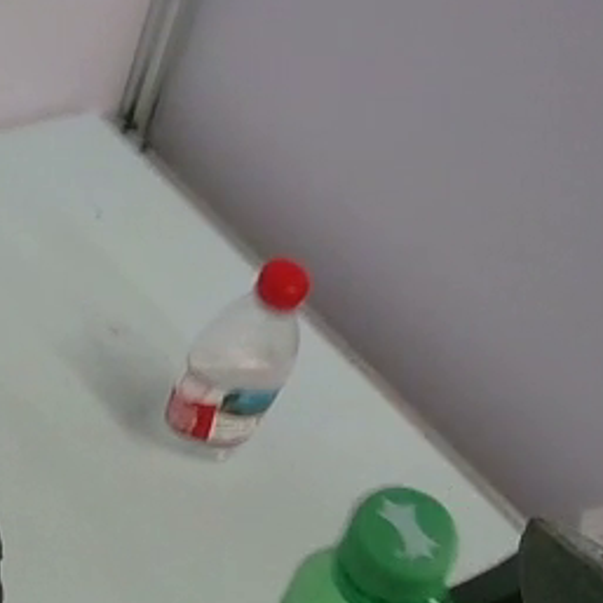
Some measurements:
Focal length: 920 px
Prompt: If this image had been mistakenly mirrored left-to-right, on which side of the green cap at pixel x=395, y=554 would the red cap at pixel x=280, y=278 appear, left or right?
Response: right

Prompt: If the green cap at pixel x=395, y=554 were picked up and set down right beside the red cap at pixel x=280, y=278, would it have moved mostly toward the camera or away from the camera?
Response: away from the camera

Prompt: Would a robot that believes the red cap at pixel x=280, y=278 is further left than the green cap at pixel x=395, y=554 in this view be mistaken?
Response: no

